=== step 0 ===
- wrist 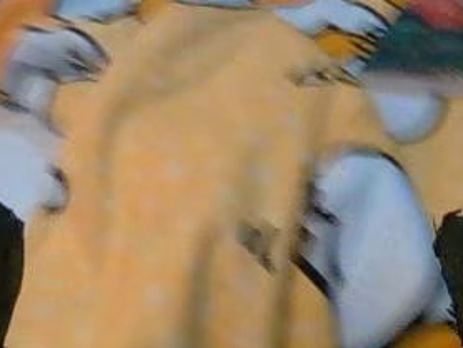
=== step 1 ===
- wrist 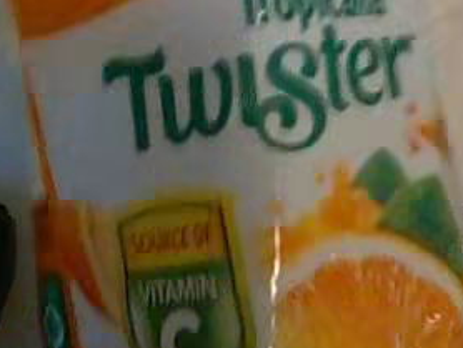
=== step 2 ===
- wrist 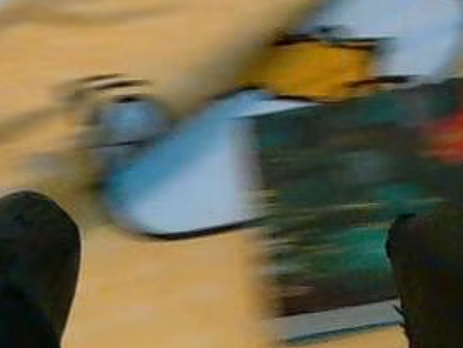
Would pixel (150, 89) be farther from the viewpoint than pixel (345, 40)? No
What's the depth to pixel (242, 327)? 0.263 m
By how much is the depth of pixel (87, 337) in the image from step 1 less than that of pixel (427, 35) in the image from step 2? 0.324 m
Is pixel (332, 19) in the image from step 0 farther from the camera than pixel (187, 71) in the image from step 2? Yes
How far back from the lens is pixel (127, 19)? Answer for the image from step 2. 0.398 m
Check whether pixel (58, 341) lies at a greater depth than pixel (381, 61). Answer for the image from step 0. No
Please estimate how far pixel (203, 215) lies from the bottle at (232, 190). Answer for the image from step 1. 0.004 m
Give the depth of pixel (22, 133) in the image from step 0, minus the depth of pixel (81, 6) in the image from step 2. 0.123 m
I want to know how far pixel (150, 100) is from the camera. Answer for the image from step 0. 0.444 m
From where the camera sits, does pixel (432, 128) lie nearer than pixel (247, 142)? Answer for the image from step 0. No
